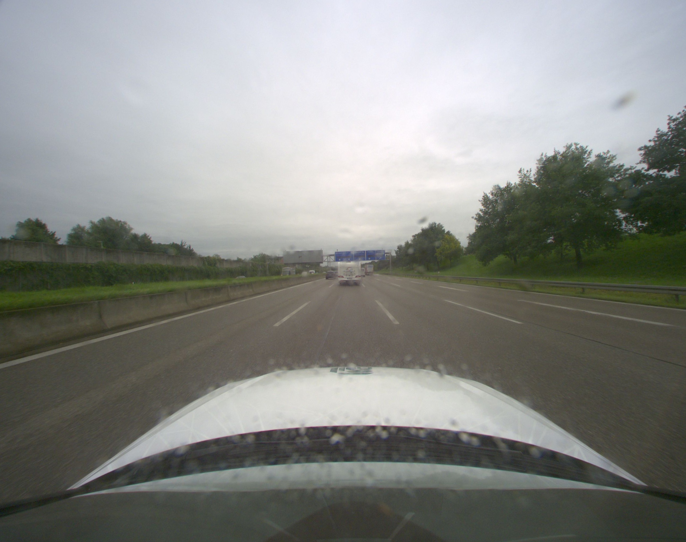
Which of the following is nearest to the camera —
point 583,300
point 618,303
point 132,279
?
point 618,303

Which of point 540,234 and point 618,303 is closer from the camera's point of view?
point 618,303

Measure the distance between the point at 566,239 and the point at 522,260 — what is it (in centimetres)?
1725

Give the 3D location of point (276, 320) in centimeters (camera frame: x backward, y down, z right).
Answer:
(-808, 159, -224)

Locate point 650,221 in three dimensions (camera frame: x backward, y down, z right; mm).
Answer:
(-20753, -3796, 24456)

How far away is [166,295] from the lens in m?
9.27

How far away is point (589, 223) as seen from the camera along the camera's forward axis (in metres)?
25.8

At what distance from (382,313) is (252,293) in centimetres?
1064

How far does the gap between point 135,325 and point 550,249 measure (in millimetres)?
33743

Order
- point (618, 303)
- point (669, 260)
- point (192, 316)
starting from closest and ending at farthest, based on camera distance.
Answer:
point (192, 316) < point (618, 303) < point (669, 260)

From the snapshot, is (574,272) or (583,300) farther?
(574,272)

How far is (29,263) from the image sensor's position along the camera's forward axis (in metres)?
28.3

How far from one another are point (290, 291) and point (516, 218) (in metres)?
27.4

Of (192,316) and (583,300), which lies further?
(583,300)

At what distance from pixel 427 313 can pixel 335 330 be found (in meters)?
3.88

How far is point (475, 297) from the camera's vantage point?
14.3 m

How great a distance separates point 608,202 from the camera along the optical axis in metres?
24.1

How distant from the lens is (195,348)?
5.24 m

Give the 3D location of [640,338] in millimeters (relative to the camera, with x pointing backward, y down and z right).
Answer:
(-5611, 1484, 6387)

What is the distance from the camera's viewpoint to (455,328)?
668 centimetres

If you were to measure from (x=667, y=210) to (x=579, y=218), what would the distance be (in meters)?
5.37

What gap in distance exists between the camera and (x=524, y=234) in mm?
28572

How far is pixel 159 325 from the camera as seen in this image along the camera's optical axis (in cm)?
741
